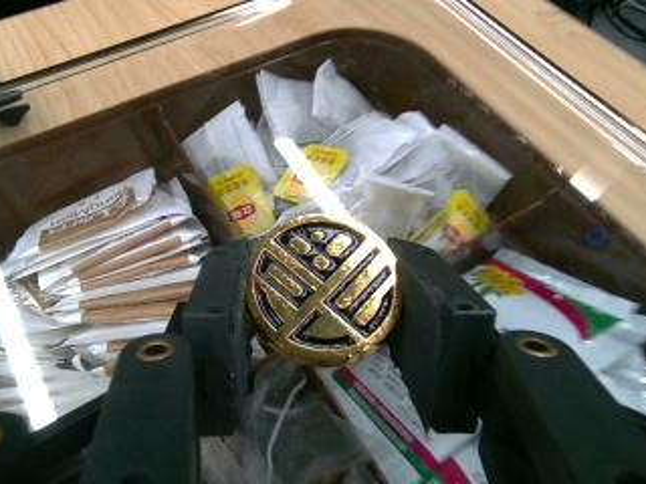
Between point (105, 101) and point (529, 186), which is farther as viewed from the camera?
point (105, 101)

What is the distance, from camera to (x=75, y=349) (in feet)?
0.46

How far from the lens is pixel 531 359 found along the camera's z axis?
6.6 cm

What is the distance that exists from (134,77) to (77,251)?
159mm

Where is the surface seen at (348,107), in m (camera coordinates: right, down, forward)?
(0.012, -0.069, 0.227)

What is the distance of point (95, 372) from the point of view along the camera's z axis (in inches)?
5.38

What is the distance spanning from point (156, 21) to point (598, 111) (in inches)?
12.32

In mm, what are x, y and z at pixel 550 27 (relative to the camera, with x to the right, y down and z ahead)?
(171, -163, 349)

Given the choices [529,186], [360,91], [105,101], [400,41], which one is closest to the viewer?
[529,186]

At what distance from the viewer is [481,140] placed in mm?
208

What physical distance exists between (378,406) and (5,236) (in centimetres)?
18.2

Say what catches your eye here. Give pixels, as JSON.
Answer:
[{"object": "clear lid", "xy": [158, 132]}]

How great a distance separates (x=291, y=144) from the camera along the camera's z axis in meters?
0.21

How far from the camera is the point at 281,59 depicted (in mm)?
215

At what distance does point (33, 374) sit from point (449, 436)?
0.14 metres

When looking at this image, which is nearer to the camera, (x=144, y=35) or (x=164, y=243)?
(x=164, y=243)

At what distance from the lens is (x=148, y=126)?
0.647 ft

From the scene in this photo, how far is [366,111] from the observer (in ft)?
0.77
